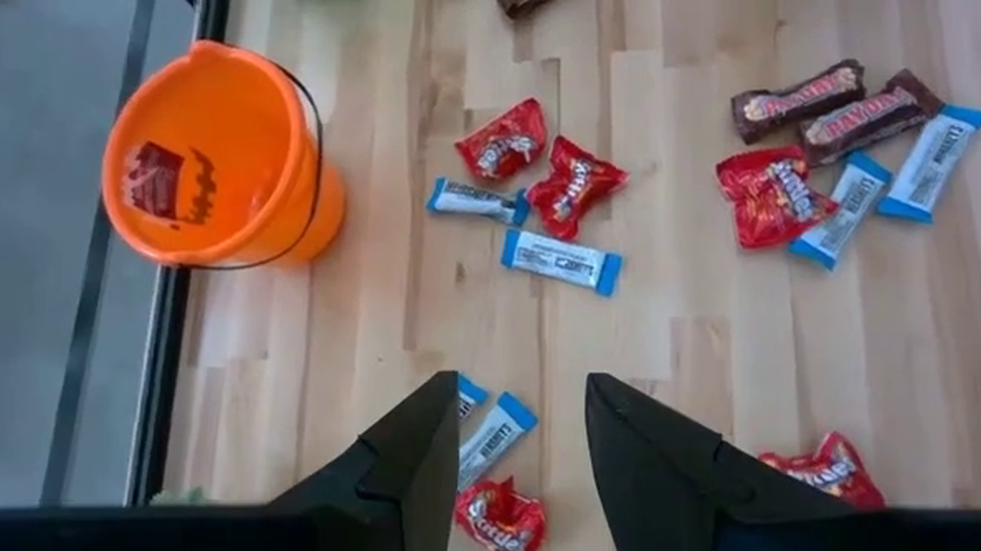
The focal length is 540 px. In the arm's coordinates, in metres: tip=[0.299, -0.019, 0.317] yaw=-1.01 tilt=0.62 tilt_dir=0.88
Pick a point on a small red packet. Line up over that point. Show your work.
Small red packet: at (780, 207)
Going straight down, the gripper lands at: (580, 421)
Gap right in the picture ≈ 0.154 m
Gap up in the picture ≈ 0.153 m
Picture right, in the arm's axes = (cos(yaw), sin(yaw)) = (cos(-1.01), sin(-1.01)) = (0.532, -0.847)
Picture up, in the arm's axes = (-sin(yaw), cos(yaw)) = (0.847, 0.532)
Move = gap right × picture right + gap up × picture up = 0.154 × (0.532, -0.847) + 0.153 × (0.847, 0.532) = (0.212, -0.049) m
Target = tip + move = (0.299, -0.019) + (0.212, -0.049) = (0.511, -0.068) m
Distance to move = √(0.212² + (-0.049)²) = 0.218 m
Lined up before moving (within 0.02 m)? 0.218 ≥ 0.02, so no
